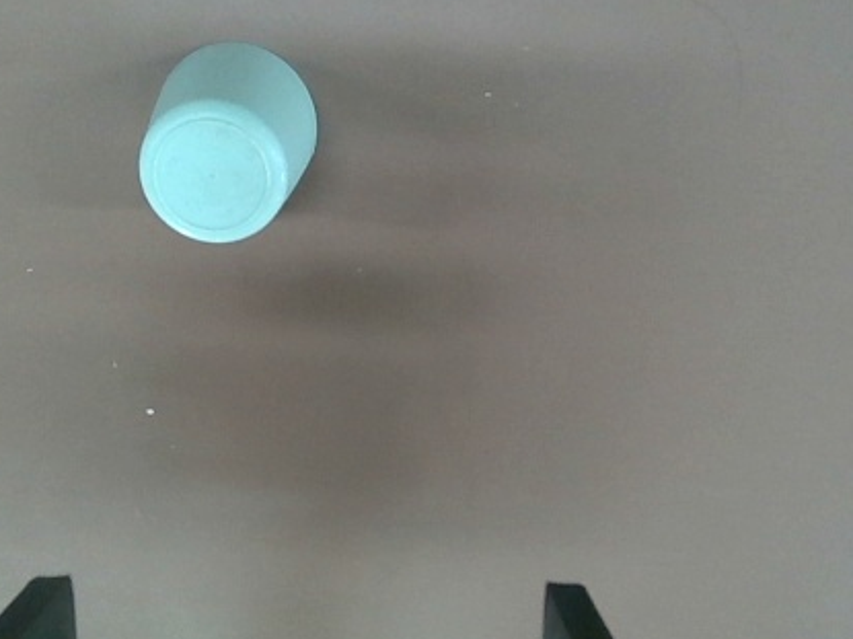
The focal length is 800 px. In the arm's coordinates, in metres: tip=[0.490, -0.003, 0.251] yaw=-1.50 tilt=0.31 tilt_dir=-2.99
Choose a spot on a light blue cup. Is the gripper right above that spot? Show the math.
Light blue cup: at (233, 124)
Where the gripper would land: (327, 219)
Error right in the picture ~ -0.032 m
Error up in the picture ~ 0.064 m
Picture right, in the arm's axes = (cos(yaw), sin(yaw)) = (cos(-1.50), sin(-1.50)) = (0.071, -0.997)
Picture up, in the arm's axes = (-sin(yaw), cos(yaw)) = (0.997, 0.071)
Move = error right * picture right + error up * picture up = -0.032 * (0.071, -0.997) + 0.064 * (0.997, 0.071) = (0.062, 0.036) m
Goal = tip + move = (0.490, -0.003) + (0.062, 0.036) = (0.552, 0.033) m
Distance to move = sqrt(0.062**2 + 0.036**2) = 0.072 m
Lined up (within 0.02 m)? 0.072 >= 0.02, so no
